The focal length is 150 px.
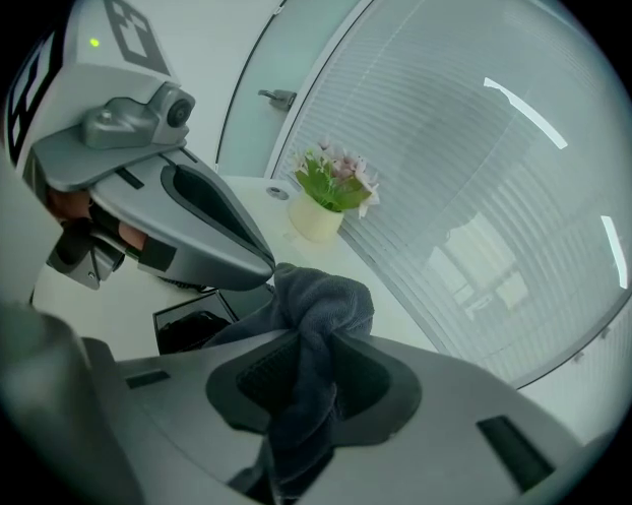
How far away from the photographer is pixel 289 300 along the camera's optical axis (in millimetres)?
115

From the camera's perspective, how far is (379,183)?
13.41 inches

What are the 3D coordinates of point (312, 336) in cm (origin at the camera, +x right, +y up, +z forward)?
(-0.2, -5.9, 9.9)

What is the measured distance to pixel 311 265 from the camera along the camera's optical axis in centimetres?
29.0

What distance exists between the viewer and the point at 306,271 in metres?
0.124

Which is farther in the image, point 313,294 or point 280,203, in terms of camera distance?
point 280,203

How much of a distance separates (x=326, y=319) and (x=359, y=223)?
1.113 ft

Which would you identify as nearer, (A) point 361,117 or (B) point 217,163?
(A) point 361,117

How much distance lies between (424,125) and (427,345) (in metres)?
0.508

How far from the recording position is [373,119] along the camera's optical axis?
30.1 cm

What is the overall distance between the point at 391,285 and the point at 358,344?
0.336m

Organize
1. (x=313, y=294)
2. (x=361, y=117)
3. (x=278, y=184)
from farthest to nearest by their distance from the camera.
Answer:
(x=278, y=184) > (x=361, y=117) > (x=313, y=294)

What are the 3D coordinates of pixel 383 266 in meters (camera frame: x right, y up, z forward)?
(0.174, -0.037, 0.377)

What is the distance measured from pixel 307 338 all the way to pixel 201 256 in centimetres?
8.4

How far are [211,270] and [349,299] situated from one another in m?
0.092

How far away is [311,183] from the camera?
0.296 m

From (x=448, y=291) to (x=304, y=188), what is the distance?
39.2 cm

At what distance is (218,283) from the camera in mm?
76

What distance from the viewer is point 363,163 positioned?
0.259 m

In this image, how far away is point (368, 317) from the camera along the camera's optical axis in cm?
11.7

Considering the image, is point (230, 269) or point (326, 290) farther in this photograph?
point (326, 290)

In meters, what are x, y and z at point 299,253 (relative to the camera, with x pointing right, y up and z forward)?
(-0.033, -0.002, 0.296)

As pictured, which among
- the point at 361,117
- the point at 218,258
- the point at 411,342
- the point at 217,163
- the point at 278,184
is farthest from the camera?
the point at 217,163
